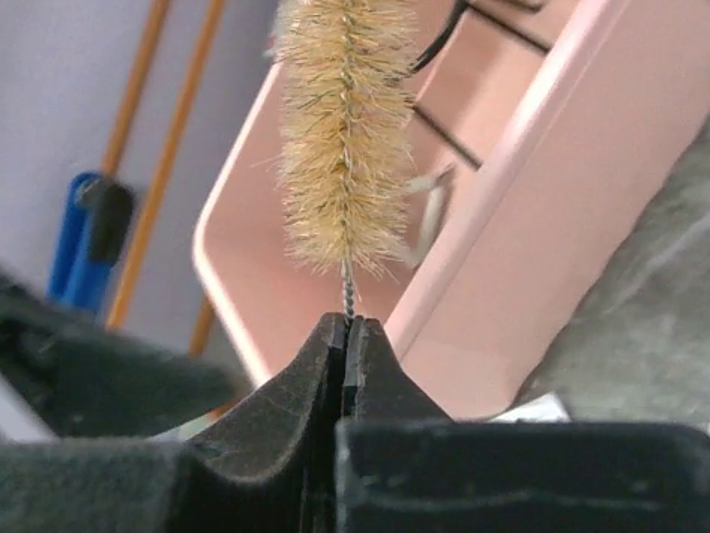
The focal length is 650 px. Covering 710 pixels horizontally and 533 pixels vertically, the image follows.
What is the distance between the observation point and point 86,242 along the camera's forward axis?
516 millimetres

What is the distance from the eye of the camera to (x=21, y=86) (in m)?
0.543

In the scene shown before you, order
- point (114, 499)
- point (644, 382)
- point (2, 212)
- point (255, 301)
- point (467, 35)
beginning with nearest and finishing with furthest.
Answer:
1. point (114, 499)
2. point (644, 382)
3. point (255, 301)
4. point (467, 35)
5. point (2, 212)

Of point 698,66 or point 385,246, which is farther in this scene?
point 698,66

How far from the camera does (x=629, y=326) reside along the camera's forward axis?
345mm

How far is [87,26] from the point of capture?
0.559 metres

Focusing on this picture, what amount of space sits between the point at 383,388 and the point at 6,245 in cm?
56.6

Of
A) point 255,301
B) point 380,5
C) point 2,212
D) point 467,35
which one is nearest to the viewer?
point 380,5

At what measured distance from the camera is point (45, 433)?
0.227 m

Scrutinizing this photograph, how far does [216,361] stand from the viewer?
0.652 meters

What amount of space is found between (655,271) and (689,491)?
34.0 centimetres

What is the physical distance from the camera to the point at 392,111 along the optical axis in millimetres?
134

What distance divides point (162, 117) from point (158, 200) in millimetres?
85

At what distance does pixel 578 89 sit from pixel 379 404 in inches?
7.87

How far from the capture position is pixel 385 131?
0.134m

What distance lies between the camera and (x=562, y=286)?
1.116ft

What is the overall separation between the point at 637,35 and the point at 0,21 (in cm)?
48.9

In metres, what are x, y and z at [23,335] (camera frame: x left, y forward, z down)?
(0.108, 0.215, 0.022)

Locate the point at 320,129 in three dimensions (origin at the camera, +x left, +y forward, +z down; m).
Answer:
(0.007, 0.134, -0.028)

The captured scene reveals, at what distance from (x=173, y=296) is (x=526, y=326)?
16.48 inches

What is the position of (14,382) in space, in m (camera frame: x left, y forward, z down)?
(0.115, 0.224, 0.039)

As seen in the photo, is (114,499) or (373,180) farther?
(373,180)

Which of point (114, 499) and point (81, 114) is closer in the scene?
point (114, 499)
